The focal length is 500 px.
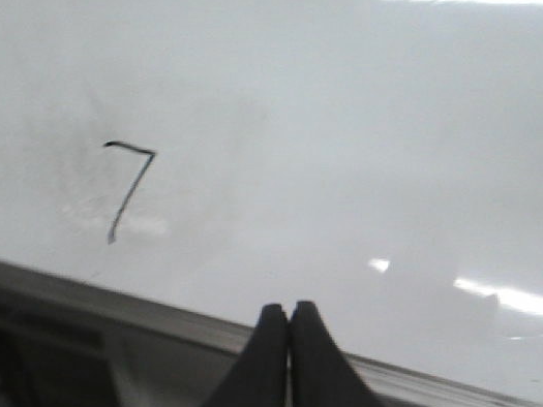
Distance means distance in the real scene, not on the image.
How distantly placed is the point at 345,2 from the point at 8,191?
0.280 m

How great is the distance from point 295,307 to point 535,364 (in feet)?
0.451

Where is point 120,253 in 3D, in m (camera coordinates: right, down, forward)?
(-0.105, 0.035, 0.357)

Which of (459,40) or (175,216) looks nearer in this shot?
(459,40)

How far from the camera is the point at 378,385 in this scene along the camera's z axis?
0.292m

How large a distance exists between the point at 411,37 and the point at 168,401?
38.4 cm

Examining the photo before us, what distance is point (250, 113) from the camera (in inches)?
13.19

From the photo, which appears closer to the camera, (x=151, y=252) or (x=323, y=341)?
(x=323, y=341)

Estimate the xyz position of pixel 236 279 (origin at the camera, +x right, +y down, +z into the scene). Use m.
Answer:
(-0.023, 0.049, 0.329)

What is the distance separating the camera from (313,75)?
1.061 ft

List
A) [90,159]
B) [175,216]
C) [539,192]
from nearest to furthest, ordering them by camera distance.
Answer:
[539,192] → [175,216] → [90,159]

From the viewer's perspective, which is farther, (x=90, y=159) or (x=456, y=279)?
(x=90, y=159)

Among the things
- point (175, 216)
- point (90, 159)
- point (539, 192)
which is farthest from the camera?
point (90, 159)

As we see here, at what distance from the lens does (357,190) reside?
310 millimetres

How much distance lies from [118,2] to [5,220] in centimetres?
18.1

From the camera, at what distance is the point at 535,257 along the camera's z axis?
10.92 inches

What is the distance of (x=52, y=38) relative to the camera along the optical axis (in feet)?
1.268

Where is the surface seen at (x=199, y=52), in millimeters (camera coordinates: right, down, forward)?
(-49, -104, 350)

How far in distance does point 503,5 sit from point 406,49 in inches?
2.27

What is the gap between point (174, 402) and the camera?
48.3 cm

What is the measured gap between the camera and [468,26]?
0.970 ft

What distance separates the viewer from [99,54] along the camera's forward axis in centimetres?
37.4

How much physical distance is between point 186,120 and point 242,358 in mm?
280
